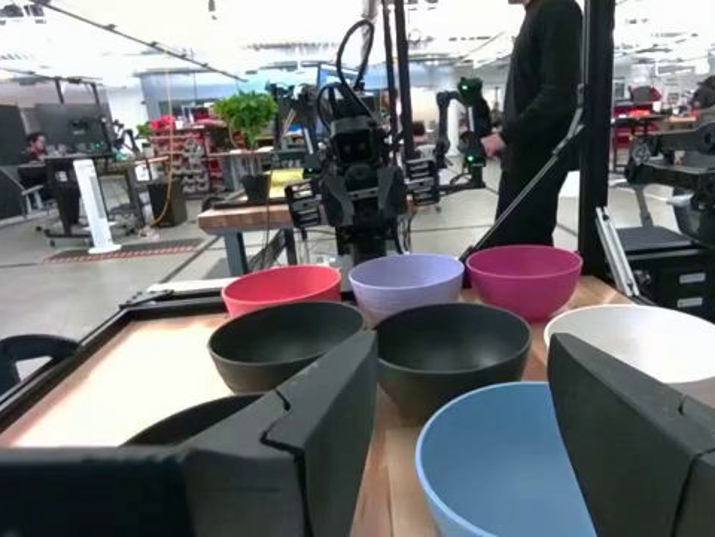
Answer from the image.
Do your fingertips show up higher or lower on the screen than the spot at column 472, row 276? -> lower
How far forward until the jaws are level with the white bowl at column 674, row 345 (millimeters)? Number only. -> 298
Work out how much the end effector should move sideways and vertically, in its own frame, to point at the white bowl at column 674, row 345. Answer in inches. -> 8.5 right, 6.2 down
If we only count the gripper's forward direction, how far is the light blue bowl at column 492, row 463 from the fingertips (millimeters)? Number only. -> 170
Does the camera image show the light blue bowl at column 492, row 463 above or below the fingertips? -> below
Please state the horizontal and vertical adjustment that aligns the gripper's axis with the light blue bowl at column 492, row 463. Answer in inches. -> 1.3 right, 7.1 down
